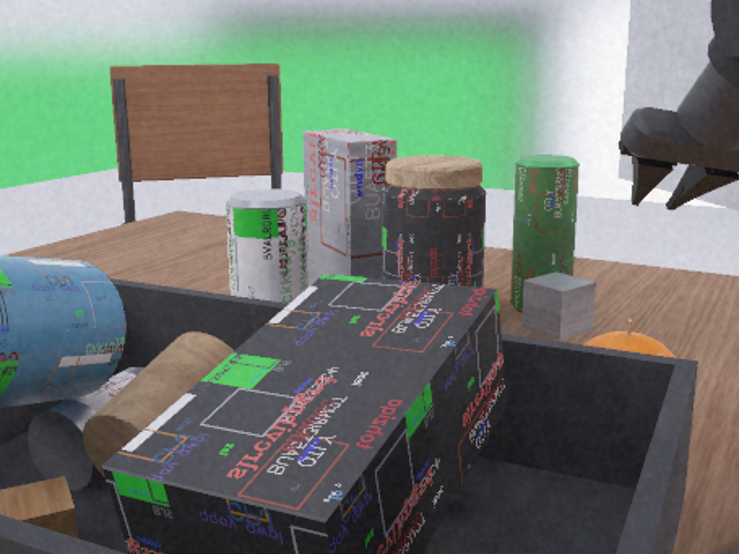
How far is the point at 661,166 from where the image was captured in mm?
666

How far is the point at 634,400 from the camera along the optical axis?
434 millimetres

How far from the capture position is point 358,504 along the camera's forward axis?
0.956 feet

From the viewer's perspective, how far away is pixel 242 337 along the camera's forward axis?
531mm

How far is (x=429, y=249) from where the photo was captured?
21.42 inches

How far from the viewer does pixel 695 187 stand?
692 millimetres

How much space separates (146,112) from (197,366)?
1786 millimetres

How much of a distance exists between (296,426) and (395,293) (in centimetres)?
11.6

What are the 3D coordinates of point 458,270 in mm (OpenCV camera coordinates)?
(58, -4, 551)

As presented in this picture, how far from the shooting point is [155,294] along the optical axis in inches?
21.79

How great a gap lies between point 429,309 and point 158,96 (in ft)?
6.04

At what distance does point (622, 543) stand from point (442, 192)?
0.990ft

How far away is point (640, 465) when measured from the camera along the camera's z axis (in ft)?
1.45

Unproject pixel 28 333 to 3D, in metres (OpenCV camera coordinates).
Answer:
(-0.155, 0.026, 0.381)
